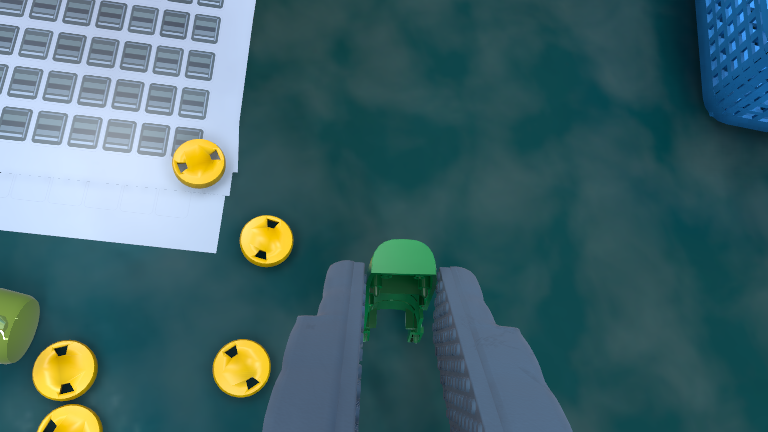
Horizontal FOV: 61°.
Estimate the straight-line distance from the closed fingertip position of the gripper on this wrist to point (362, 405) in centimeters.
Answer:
10.6

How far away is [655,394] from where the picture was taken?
0.320m

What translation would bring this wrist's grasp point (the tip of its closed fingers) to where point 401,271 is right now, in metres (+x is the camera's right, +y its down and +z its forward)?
(0.000, -0.010, -0.013)

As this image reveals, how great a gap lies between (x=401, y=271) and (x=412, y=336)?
0.280ft

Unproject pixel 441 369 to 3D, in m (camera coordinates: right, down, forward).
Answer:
(0.016, 0.042, 0.180)

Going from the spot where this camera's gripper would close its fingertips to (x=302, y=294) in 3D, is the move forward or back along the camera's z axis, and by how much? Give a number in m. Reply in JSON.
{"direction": "forward", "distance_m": 0.100}

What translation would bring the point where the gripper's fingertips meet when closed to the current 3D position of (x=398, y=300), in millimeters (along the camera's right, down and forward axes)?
(1, 6, 48)

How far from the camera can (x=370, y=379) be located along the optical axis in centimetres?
29.8

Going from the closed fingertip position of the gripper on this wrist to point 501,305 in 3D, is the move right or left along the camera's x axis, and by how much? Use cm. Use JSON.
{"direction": "right", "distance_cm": 5.3}

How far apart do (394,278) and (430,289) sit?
14mm

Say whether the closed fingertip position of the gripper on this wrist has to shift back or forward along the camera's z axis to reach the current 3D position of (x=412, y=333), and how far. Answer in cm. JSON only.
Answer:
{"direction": "forward", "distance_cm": 5.8}

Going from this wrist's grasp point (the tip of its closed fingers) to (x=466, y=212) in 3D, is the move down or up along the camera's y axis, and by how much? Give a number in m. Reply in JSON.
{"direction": "up", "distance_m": 0.028}

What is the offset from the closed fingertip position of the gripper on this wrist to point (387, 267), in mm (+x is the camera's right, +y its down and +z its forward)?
(-4, -11, -13)

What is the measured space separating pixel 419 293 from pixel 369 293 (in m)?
0.016

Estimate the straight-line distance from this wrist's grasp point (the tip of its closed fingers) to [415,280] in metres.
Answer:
0.012

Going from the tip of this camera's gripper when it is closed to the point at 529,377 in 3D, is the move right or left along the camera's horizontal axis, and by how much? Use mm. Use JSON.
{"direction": "right", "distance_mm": 25}

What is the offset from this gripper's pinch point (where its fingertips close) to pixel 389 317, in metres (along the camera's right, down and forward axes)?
(-0.002, 0.022, 0.103)

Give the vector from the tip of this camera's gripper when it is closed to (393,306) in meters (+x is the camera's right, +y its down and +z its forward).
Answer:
(-0.001, 0.010, 0.057)

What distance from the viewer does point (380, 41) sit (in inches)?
14.26

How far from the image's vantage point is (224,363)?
285 mm
